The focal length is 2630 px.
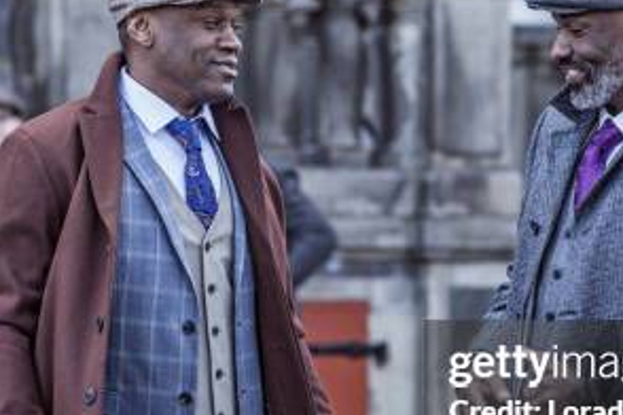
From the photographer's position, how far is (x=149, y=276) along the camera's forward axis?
444 centimetres

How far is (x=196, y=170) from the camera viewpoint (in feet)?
14.9

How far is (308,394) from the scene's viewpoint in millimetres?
4520

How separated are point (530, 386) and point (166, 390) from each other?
24.1 inches

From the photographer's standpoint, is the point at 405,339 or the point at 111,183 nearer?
the point at 111,183

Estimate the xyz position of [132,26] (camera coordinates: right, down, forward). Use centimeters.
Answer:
(-31, -31, 456)

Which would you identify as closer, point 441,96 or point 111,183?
point 111,183

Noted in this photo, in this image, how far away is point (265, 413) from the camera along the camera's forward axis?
14.9ft

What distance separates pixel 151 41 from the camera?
4.54 m

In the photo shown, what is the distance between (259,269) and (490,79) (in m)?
5.72

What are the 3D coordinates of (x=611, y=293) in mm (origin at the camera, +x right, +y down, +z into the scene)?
(487, 139, 4265)

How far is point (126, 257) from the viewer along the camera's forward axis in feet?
14.5

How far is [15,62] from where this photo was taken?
9646 mm

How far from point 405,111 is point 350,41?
348 mm

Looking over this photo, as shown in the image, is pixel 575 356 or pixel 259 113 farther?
pixel 259 113

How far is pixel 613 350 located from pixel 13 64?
570cm

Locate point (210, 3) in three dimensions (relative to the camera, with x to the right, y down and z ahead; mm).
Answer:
(-172, -349, 4485)

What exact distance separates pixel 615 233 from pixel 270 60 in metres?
5.75

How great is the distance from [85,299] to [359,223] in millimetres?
5644

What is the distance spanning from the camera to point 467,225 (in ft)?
33.1

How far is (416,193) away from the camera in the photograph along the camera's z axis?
10135mm
